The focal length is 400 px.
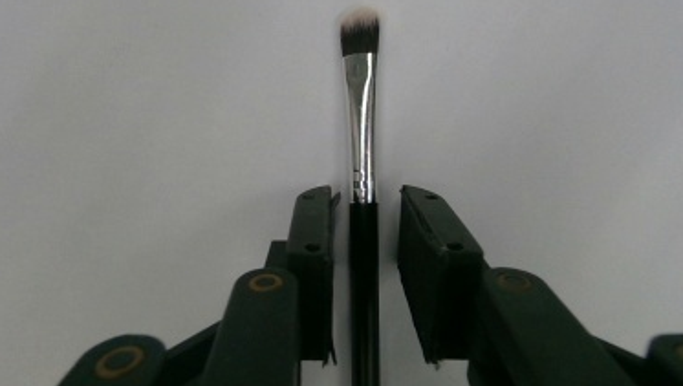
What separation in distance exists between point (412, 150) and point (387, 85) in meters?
0.020

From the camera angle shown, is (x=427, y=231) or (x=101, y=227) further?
(x=101, y=227)

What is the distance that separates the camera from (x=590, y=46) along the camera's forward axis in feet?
0.373

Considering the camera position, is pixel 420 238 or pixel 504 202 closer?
pixel 420 238

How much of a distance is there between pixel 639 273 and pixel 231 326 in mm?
114

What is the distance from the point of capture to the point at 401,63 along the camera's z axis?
11.1 cm

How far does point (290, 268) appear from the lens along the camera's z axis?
72 mm

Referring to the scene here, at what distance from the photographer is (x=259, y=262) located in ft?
0.358

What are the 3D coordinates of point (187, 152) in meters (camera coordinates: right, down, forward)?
(-0.043, -0.011, 0.109)

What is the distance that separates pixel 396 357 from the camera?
0.340 feet

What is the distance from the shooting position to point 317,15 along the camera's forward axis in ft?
0.363

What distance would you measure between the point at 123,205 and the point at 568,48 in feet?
0.432

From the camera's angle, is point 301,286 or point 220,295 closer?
point 301,286

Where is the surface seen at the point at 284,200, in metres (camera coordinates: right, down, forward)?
(-0.016, 0.002, 0.110)

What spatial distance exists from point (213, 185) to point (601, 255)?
11.0cm

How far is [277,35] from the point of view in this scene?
0.110m

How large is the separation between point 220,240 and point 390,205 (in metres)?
0.048

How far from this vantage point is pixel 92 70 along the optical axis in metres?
0.108

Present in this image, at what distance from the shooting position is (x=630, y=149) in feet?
0.374

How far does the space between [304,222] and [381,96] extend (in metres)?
0.048

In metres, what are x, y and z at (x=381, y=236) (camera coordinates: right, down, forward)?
(0.009, 0.010, 0.095)
